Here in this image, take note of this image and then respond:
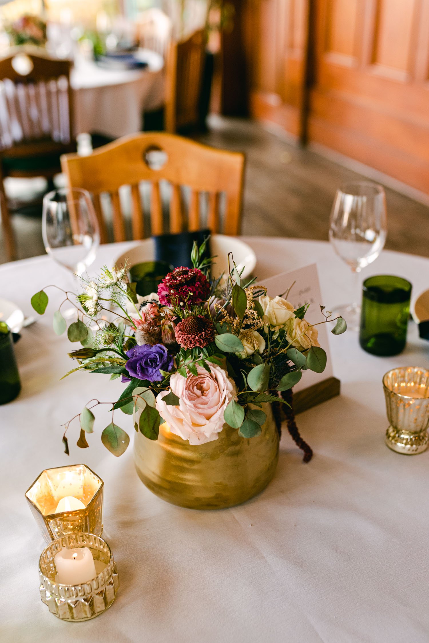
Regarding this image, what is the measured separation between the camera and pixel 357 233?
969 mm

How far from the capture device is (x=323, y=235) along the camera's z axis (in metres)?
3.28

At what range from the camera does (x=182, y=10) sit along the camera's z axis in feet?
16.6

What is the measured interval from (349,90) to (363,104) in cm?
21

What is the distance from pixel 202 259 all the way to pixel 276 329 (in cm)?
46

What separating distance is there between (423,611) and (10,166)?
9.33 feet

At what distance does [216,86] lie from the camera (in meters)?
5.62

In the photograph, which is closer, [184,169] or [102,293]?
[102,293]

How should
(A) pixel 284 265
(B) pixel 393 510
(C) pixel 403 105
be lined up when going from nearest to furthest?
(B) pixel 393 510 < (A) pixel 284 265 < (C) pixel 403 105

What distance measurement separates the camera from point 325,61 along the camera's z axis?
4.37 m

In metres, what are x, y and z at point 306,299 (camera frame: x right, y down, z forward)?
(0.13, -0.03, 0.80)

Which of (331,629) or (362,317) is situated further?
(362,317)

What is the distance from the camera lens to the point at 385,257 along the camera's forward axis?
123cm

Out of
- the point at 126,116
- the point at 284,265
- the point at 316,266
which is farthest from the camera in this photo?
the point at 126,116

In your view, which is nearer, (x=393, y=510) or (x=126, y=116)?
(x=393, y=510)

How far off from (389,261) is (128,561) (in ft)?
2.76

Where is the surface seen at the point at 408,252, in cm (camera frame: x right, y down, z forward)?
(100, -35, 297)

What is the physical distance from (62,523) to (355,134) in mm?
4107

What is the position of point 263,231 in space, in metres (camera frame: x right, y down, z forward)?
(0.29, -0.53, 3.38)

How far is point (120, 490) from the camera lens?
27.4 inches

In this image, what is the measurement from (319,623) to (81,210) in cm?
76

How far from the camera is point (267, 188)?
4023 millimetres

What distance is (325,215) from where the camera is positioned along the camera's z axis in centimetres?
352
